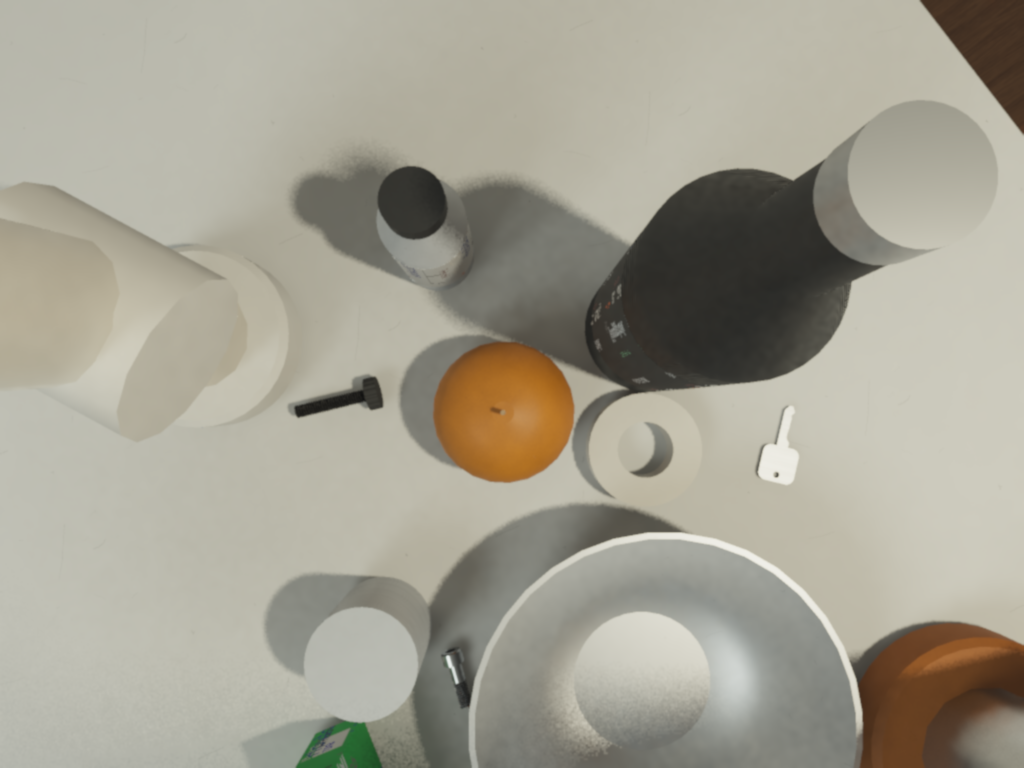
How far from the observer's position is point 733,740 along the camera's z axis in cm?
43.1

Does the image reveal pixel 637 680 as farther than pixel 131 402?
Yes

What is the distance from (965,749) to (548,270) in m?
0.33

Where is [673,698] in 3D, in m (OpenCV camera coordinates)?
(0.095, 0.184, 0.440)

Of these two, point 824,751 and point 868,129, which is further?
point 824,751

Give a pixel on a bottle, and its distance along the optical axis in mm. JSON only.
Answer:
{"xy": [780, 253], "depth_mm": 191}

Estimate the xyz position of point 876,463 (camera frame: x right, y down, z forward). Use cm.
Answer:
(21.8, 4.7, 44.8)

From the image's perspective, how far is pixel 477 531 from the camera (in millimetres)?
447

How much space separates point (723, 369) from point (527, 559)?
22.8 cm

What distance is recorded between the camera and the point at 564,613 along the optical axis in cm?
43.1

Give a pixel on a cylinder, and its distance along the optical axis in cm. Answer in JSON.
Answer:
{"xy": [369, 650], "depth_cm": 37.8}

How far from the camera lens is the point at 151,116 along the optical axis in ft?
1.49

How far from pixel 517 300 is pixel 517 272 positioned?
0.02 m

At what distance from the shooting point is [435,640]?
1.459ft

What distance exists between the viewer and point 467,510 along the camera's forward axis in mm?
447

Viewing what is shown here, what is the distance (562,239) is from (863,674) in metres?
0.31

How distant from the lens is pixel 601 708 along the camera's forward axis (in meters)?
0.44

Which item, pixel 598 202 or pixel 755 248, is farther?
pixel 598 202

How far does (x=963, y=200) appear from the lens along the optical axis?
149 mm
